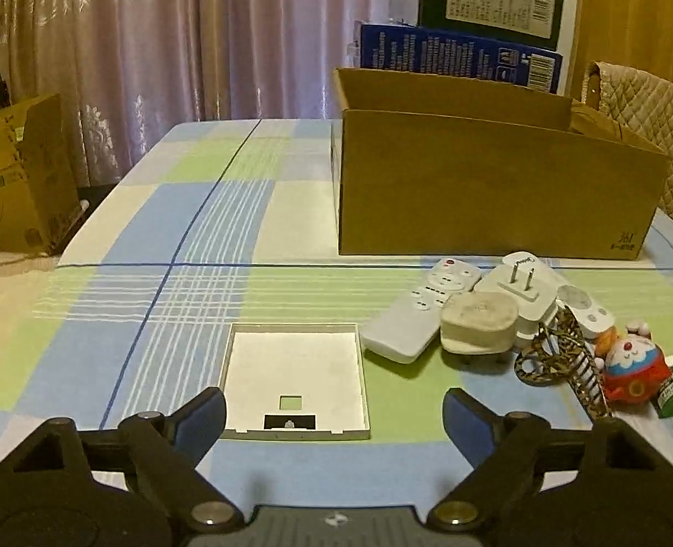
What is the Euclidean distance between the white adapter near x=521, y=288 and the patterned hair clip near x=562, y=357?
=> 6.0 centimetres.
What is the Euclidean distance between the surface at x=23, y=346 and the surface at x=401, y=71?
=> 48.6 centimetres.
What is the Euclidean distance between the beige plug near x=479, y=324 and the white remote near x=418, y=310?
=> 5.1 centimetres.
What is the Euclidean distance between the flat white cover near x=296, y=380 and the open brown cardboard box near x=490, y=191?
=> 22.0 centimetres.
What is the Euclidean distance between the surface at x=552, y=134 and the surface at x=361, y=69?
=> 25.3 centimetres.
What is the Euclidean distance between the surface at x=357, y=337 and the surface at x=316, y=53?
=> 137.8 centimetres.
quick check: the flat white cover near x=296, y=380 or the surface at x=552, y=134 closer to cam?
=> The flat white cover near x=296, y=380.
